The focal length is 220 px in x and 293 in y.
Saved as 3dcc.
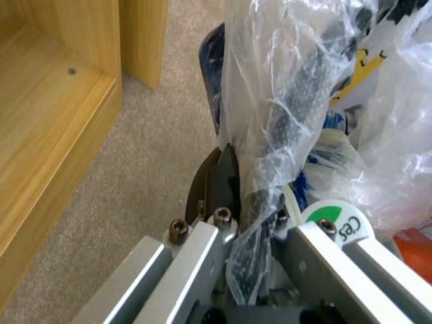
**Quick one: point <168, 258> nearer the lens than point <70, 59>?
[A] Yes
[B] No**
A

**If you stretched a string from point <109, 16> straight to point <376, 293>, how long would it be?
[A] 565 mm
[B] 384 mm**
B

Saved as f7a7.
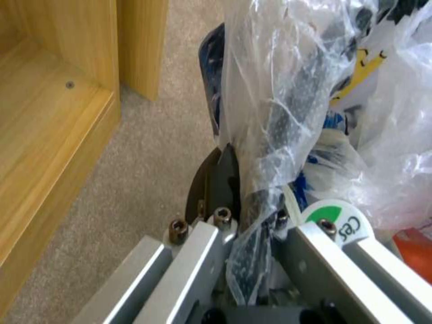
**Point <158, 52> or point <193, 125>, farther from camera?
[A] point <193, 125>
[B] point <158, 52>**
A

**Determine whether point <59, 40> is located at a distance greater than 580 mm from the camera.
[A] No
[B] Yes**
A

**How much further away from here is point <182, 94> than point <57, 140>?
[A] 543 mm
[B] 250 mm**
B

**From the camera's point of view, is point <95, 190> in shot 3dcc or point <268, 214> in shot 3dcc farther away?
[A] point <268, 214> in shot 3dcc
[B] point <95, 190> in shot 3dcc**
B

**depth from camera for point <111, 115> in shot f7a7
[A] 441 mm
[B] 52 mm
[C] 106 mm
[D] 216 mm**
A

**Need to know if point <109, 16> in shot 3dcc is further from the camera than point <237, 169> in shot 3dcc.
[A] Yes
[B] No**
A

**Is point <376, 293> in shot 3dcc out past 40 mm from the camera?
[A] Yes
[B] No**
A

